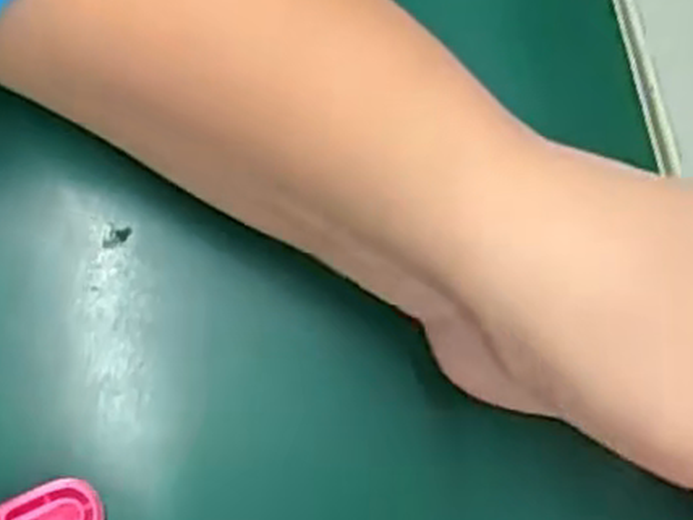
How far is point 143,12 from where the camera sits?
0.184m

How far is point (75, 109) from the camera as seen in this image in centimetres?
21.2

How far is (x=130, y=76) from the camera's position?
0.190 metres

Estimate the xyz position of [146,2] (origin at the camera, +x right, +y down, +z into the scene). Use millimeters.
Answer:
(-37, -48, 184)

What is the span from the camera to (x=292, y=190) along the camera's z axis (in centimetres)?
18.9

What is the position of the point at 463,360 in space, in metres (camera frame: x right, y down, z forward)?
(0.022, 0.019, 0.201)

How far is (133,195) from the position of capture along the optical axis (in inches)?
10.47

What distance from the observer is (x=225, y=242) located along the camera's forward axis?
27.1 centimetres

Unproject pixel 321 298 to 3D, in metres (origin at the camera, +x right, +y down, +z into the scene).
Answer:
(-0.008, 0.010, 0.275)

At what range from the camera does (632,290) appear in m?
0.167

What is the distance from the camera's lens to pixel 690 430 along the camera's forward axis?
0.168 m

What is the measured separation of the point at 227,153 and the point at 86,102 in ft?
0.122

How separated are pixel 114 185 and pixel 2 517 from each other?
3.76 inches

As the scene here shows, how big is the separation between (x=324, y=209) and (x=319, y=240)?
0.013 m

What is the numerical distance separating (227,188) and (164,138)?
0.054ft

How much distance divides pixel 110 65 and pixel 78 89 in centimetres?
1.8

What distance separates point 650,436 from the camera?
17.0 cm
